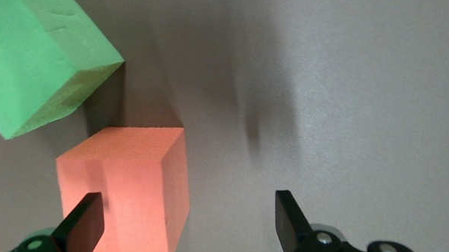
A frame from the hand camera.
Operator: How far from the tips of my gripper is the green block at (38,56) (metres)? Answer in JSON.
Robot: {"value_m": 0.108}
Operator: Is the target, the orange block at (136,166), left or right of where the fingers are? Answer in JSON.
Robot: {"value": "left"}
